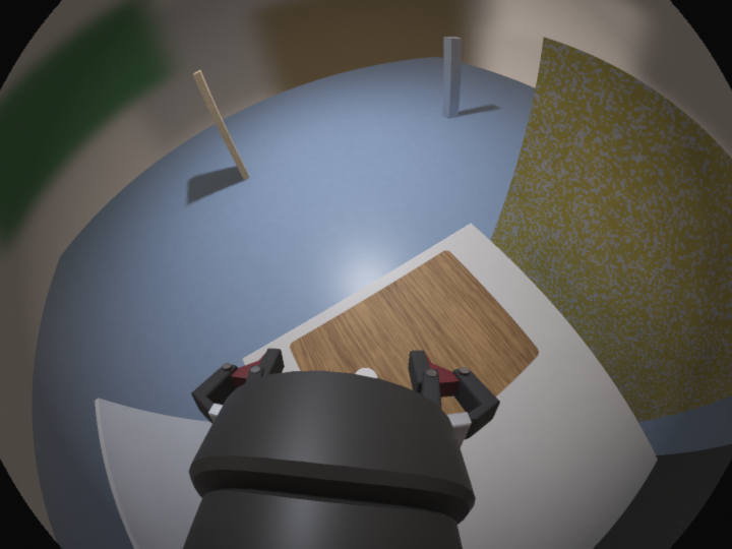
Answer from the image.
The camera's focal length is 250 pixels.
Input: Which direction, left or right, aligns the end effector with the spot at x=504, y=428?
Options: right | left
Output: right
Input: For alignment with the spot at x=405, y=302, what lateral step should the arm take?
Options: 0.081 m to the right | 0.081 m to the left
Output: 0.081 m to the right
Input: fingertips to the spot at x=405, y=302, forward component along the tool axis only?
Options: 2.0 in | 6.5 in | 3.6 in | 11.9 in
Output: 11.9 in
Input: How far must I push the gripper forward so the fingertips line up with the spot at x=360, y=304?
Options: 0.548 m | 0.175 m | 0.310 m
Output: 0.310 m
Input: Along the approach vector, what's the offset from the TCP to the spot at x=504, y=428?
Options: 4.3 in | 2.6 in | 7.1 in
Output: 4.3 in
